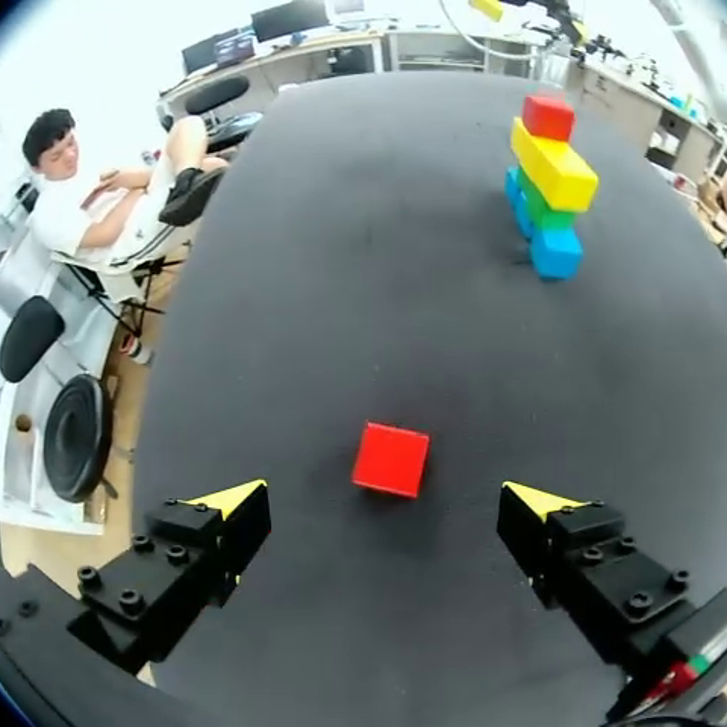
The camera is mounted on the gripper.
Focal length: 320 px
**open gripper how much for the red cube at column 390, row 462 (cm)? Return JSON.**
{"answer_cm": 3.1}

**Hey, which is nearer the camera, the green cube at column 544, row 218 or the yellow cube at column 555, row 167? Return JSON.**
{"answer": "yellow cube"}

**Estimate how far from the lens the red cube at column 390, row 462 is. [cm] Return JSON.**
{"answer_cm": 14.9}

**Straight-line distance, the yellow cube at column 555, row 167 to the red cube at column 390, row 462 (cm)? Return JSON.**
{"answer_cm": 20.3}

